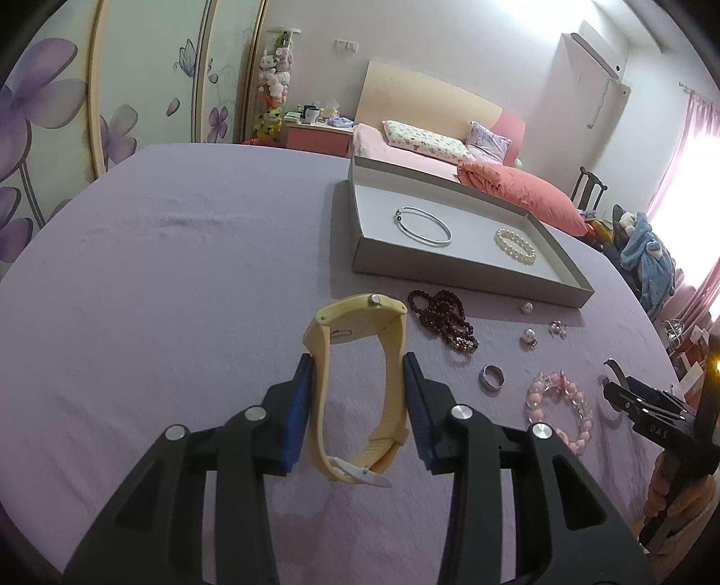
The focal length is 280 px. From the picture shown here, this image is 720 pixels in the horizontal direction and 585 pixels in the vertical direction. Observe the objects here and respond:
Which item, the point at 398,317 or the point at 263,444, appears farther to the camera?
the point at 398,317

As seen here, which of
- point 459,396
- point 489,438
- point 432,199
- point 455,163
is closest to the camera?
point 489,438

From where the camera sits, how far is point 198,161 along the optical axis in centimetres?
33.1

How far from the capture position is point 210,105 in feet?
3.709

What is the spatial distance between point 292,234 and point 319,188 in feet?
0.361

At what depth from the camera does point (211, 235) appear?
0.732ft

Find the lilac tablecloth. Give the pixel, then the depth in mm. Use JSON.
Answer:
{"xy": [180, 288], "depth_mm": 175}

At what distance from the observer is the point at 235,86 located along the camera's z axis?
1.358 meters

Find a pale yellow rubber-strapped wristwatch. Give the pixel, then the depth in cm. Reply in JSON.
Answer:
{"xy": [358, 383], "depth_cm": 16.3}

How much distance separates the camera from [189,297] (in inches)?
6.81

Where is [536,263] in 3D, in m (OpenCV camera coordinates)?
(0.257, -0.044, 0.342)

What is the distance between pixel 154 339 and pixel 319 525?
0.148 metres

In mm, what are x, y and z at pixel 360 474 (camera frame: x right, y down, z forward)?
(0, 69, 88)

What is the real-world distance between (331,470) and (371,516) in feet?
0.182

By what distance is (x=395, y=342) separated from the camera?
121mm

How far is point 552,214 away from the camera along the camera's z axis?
3.717ft

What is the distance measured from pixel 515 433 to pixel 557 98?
304.1 cm

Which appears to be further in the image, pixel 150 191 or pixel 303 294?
pixel 150 191

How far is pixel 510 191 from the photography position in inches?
43.23
